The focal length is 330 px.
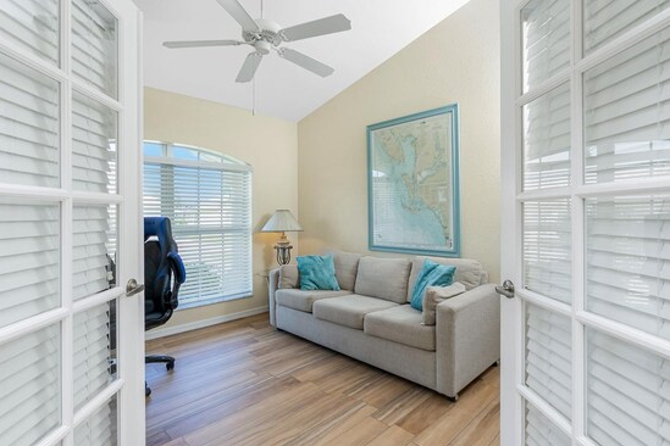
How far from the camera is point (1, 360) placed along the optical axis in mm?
745

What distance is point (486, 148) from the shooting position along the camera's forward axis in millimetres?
2993

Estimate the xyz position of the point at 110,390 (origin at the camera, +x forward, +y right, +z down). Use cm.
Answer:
(109, -76, 57)

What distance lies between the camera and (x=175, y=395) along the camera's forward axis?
2.25m

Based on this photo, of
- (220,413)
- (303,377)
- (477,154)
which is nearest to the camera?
(220,413)

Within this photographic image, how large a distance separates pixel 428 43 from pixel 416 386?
3180mm

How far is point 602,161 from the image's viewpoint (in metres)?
0.84

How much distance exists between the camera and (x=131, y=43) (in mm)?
1200

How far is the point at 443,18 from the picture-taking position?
323cm

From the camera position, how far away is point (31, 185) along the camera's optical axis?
82cm

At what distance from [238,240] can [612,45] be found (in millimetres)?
3811

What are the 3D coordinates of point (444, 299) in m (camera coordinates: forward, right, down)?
(2.35, 0.77, 0.54)

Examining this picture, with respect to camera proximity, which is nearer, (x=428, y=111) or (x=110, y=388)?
(x=110, y=388)

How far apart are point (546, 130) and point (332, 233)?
10.8 ft

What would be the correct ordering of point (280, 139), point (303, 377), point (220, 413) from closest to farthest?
point (220, 413) → point (303, 377) → point (280, 139)

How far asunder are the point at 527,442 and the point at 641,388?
0.54m

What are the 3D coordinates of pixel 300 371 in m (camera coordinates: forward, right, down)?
(2.64, -0.28, 1.19)

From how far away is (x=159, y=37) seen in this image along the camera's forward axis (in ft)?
8.66

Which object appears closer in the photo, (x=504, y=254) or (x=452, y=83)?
(x=504, y=254)

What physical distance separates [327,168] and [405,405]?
289 cm

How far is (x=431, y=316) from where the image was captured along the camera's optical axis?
2323 mm

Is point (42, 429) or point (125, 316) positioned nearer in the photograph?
point (42, 429)

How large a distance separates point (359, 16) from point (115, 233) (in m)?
2.72
